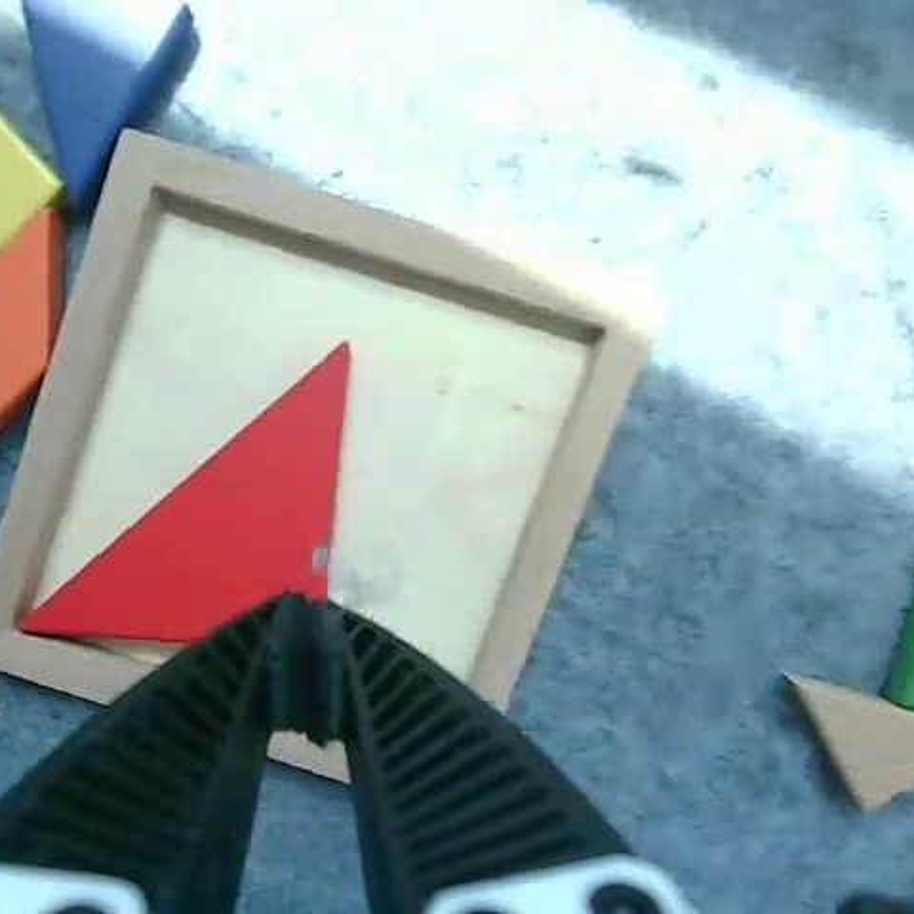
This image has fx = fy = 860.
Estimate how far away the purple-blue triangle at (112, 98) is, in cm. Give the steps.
Physical size: about 2.9 cm
Edges: (45, 110), (180, 87)
Size in pixels = sqrt((180 - 45)^2 + (110 - 87)^2) = 137 px
Depth = focal length * physical size / size in pixels = 860 * 2.9 / 137 = 18.2 cm
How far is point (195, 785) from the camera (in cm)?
8.8
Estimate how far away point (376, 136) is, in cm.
18.9
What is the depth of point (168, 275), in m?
0.191
